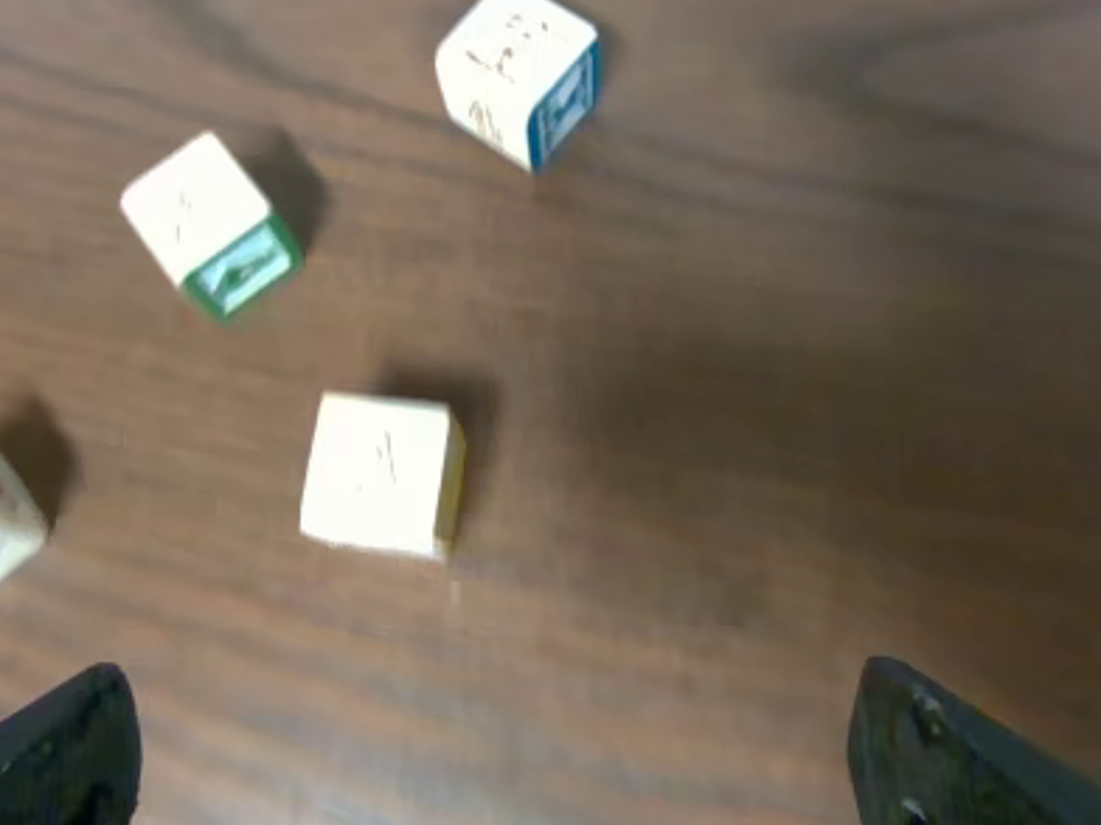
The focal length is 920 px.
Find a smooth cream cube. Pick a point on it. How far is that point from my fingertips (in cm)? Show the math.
Where the fingertips would meet: pixel (475, 743), depth ≈ 9.5 cm
Smooth cream cube: pixel (389, 450), depth ≈ 20.6 cm
Forward = object depth - fingertip depth = 20.6 - 9.5 = 11.1 cm
Right of the fingertips ≈ -2.0 cm
Down from the fingertips ≈ -2.5 cm
Total distance = sqrt(forward^2 + right^2 + down^2) = sqrt(11.1^2 + (-2.0)^2 + (-2.5)^2) = 11.6 cm
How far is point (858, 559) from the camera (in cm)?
21.7
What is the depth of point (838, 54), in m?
0.255
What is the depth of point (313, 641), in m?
0.226
